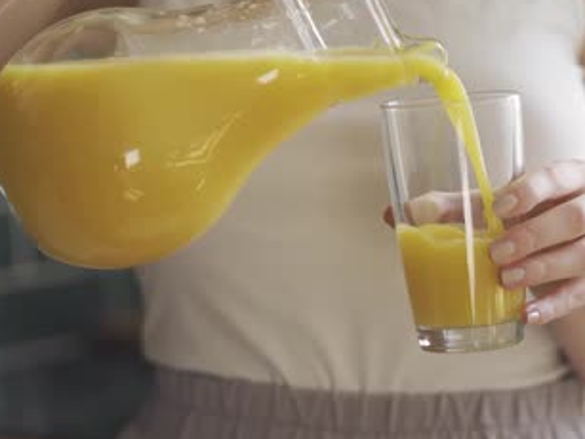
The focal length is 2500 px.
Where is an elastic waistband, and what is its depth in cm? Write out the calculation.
Position in the image: (368, 407)
Opposite edges: (155, 399), (582, 411)
Apparent span = sqrt((582 - 155)**2 + (411 - 399)**2) = 427 px
Real span ~ 26.6 cm
Distance from the camera = focal length * real span / apparent span = 2500 * 26.6 / 427 = 155.7 cm
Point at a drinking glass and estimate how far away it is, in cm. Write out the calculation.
Position in the image: (452, 218)
Opposite edges: (437, 98), (463, 352)
Apparent span = sqrt((463 - 437)**2 + (352 - 98)**2) = 255 px
Real span ~ 14.0 cm
Distance from the camera = focal length * real span / apparent span = 2500 * 14.0 / 255 = 137.3 cm
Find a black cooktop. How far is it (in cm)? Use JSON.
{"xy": [20, 401], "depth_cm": 218.9}
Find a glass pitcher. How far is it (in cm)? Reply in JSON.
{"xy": [183, 102], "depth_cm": 133.2}
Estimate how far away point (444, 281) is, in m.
1.38
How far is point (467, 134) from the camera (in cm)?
135.9
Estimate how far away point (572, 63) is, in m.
1.58
